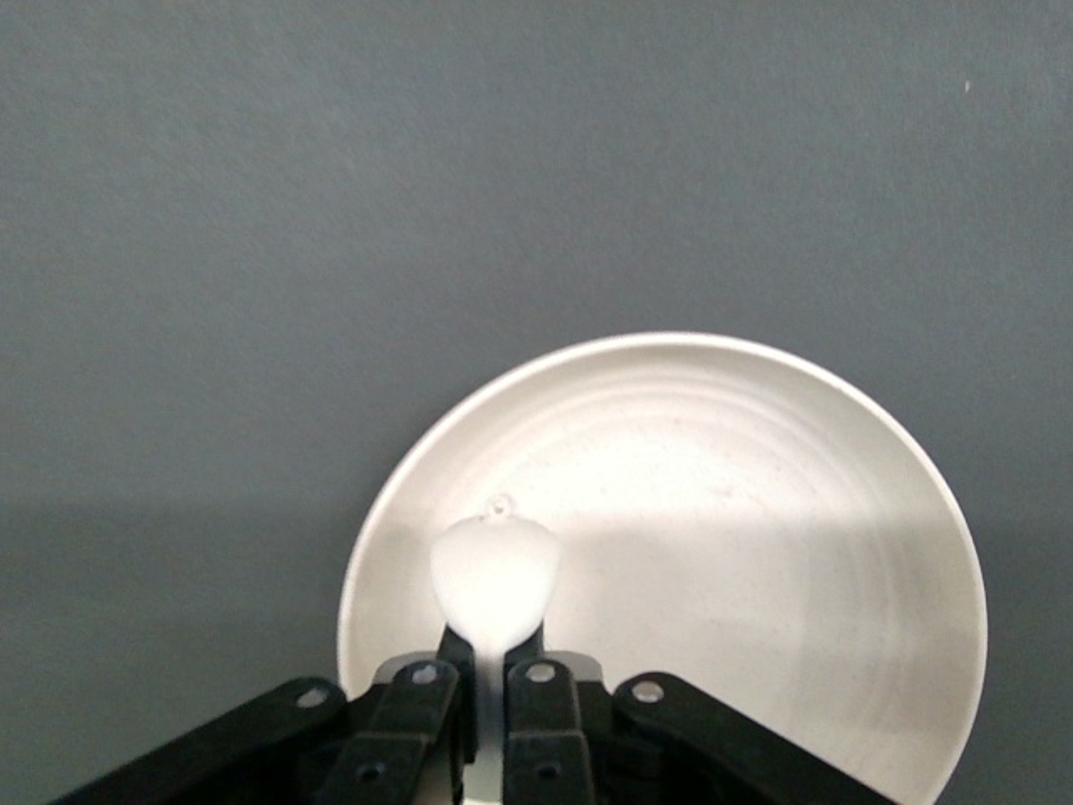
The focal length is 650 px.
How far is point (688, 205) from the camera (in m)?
0.209
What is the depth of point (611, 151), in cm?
20.7
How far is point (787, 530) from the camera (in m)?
0.217
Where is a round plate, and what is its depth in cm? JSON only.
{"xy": [768, 545], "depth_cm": 21.8}
